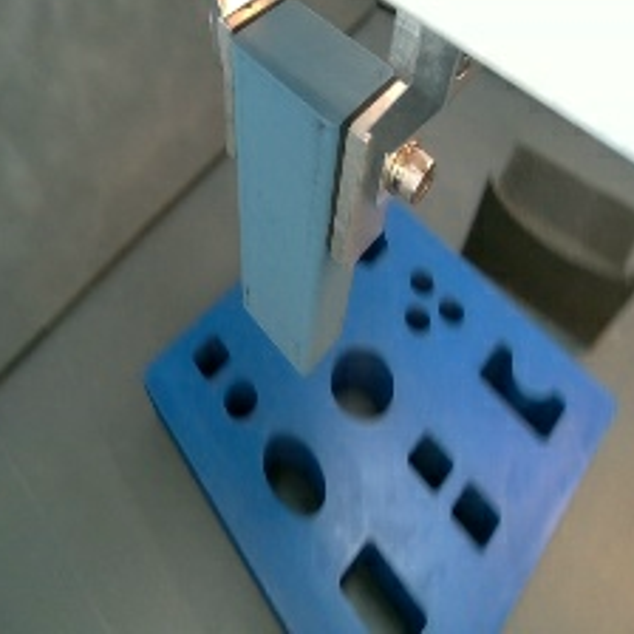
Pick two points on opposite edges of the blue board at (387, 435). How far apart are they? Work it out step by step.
Physical size ≈ 22.8 cm
Edge pixels: (252, 571), (514, 309)
Apparent size = √((514 − 252)² + (571 − 309)²) = 371 px
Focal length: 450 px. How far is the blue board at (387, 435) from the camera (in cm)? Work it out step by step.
Distance from the camera = focal length × physical size ÷ apparent size = 450 × 22.8 ÷ 371 = 27.7 cm
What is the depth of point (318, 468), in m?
0.280
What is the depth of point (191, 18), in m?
0.453
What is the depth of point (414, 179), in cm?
11.6
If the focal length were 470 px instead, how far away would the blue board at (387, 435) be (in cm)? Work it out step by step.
Distance from the camera = focal length × physical size ÷ apparent size = 470 × 22.8 ÷ 371 = 28.9 cm
